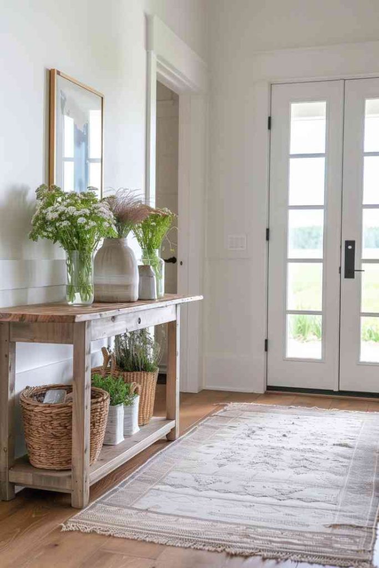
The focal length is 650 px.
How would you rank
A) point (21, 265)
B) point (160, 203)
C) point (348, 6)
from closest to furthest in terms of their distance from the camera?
point (21, 265), point (348, 6), point (160, 203)

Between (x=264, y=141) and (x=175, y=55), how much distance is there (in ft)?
3.16

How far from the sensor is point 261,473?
2.82 meters

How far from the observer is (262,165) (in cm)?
471

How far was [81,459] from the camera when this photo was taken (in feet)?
7.68

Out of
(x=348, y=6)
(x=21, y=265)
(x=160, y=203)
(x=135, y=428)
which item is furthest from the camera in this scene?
(x=160, y=203)

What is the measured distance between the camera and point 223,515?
2.34m

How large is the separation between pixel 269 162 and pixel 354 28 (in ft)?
3.51

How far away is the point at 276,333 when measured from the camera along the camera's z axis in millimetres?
4762

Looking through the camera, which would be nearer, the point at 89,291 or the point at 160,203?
the point at 89,291

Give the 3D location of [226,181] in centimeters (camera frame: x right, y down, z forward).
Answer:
(27, -76, 482)

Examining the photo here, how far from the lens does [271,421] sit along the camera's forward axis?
3791 millimetres

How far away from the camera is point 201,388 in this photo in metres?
4.84

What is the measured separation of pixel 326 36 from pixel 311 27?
0.43 ft

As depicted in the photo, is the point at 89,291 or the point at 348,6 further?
the point at 348,6

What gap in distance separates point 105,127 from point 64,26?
546 millimetres

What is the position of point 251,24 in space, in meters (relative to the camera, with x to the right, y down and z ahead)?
(0.45, -1.88, 4.74)

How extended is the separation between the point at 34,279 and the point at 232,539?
1256 millimetres

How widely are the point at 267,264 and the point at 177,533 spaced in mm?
2830

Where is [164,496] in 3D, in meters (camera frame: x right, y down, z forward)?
(-0.10, 0.81, 2.50)

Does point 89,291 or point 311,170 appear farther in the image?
point 311,170

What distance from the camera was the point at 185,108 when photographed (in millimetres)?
4777

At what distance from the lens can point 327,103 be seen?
4.62 meters
